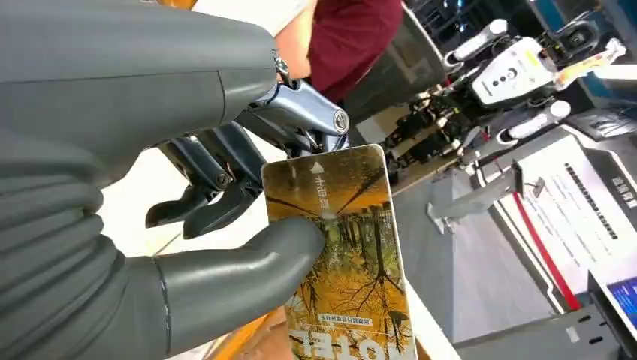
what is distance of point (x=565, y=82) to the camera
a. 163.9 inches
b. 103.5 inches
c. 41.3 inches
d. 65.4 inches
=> d. 65.4 inches
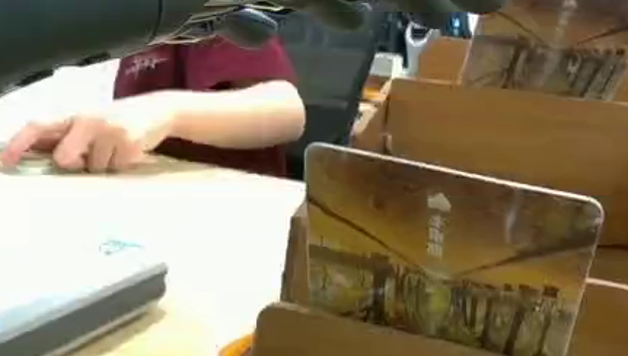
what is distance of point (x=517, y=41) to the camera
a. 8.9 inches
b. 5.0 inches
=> a. 8.9 inches
